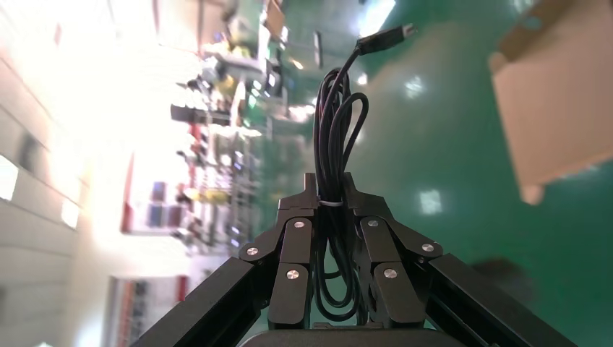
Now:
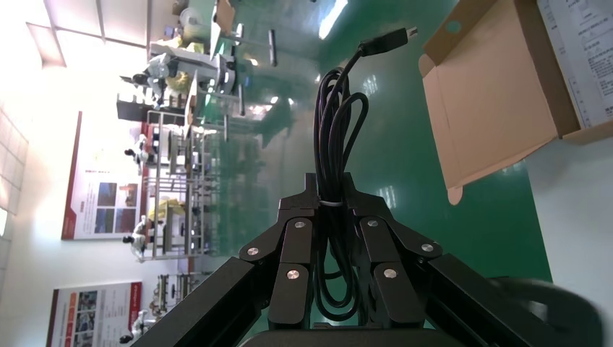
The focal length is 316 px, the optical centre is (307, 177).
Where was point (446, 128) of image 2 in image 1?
[519, 128]
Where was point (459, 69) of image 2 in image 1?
[536, 67]
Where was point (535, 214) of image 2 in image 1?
out of view
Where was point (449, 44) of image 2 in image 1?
[526, 41]
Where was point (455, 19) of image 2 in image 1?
[535, 15]
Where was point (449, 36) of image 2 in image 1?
[526, 33]
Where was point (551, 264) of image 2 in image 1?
out of view
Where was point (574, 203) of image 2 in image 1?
out of view
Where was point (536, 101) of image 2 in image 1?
out of view
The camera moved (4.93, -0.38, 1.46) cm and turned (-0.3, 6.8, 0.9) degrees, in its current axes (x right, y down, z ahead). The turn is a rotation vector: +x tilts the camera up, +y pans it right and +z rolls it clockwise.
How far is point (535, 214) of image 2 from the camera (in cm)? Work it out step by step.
Same point in image 1: out of view, so can't triangulate
Estimated depth ≈ 45.6 cm
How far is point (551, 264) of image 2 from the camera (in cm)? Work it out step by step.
Same point in image 1: out of view, so can't triangulate
Estimated depth ≈ 43.2 cm
